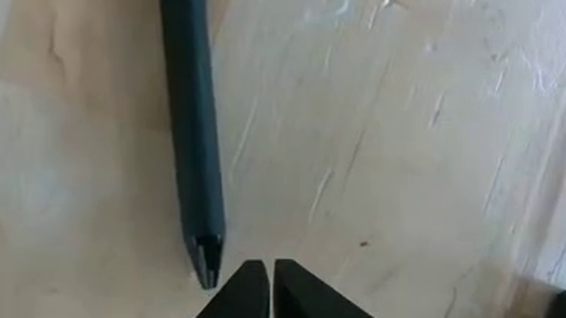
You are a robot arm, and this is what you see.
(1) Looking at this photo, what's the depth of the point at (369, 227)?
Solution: That's 13.0cm.
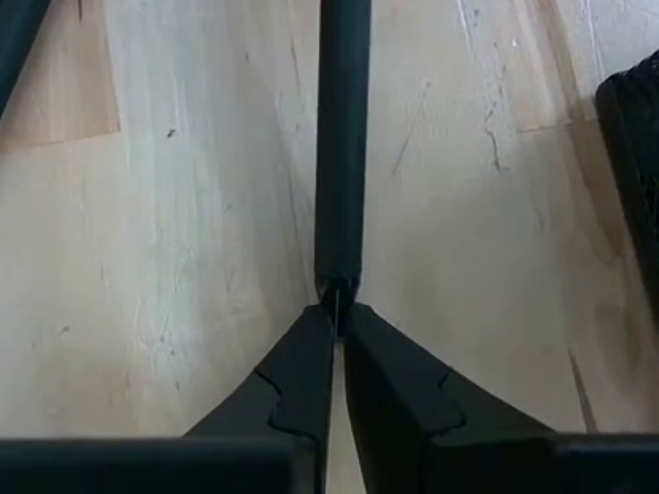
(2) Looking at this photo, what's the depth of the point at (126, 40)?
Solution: That's 11.5cm.
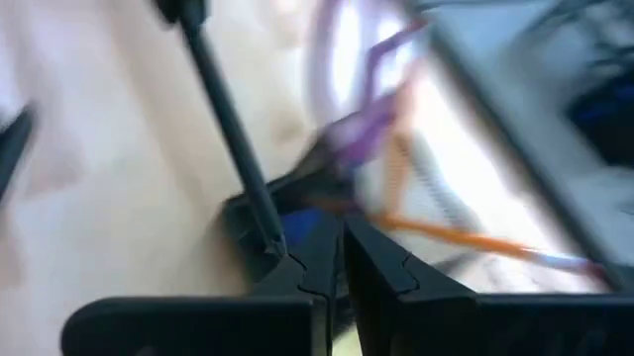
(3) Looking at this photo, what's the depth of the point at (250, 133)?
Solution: That's 27.0cm.
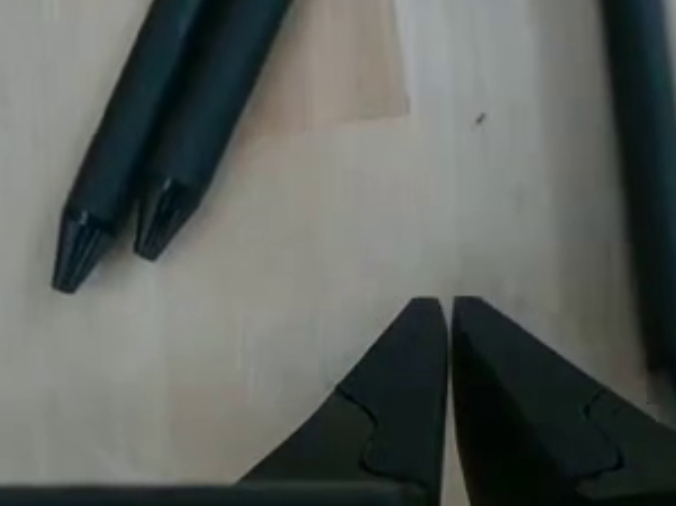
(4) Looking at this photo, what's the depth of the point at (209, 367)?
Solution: That's 11.9cm.
